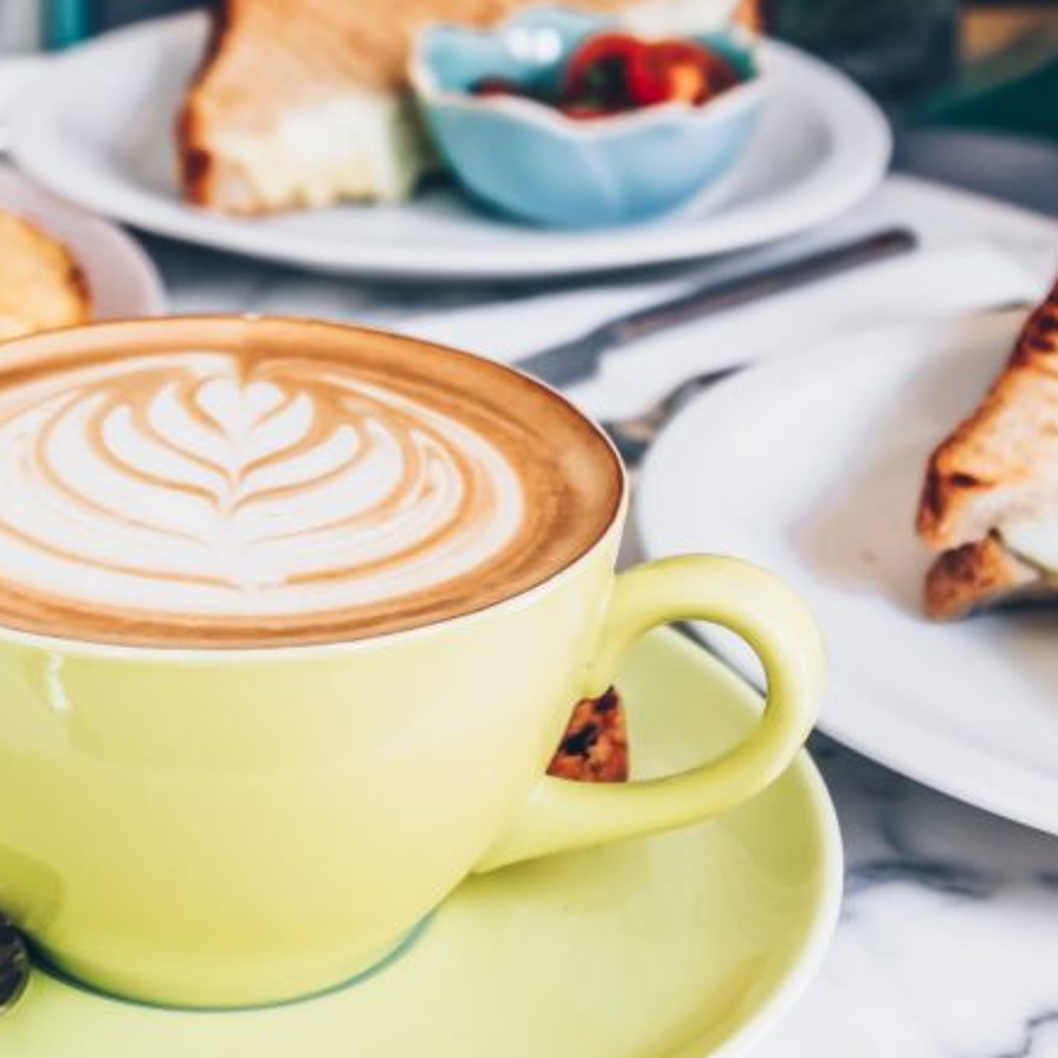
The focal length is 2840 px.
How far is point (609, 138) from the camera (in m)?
0.682
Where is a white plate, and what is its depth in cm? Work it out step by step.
Location: (440, 230)
Endpoints: (15, 155), (863, 192)
Span in pixels = √((863 - 15)² + (192 - 155)²) = 849 px
Actual span ≈ 22.0 cm
Distance from the camera = focal length · actual span / span in pixels = 2840 · 22.0 / 849 = 73.6 cm
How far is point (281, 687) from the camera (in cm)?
39.7
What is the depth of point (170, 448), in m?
0.446
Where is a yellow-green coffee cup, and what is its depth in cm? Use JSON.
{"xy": [281, 764], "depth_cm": 40.3}
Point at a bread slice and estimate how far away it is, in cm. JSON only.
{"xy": [358, 47], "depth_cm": 77.0}
